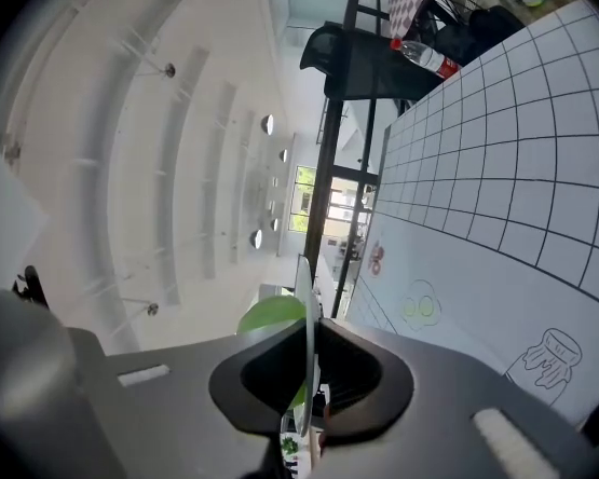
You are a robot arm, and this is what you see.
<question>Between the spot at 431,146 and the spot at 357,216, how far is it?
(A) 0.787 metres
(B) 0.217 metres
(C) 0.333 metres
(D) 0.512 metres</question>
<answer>(D) 0.512 metres</answer>
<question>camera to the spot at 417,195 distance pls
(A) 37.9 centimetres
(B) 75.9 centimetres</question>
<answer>(A) 37.9 centimetres</answer>
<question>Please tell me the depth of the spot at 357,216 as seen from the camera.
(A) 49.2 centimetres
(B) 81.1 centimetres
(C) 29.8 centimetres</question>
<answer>(B) 81.1 centimetres</answer>
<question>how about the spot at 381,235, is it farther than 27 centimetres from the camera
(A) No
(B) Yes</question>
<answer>(B) Yes</answer>
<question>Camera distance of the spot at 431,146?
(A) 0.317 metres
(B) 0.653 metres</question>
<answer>(A) 0.317 metres</answer>
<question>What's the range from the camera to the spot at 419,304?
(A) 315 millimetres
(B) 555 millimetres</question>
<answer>(A) 315 millimetres</answer>
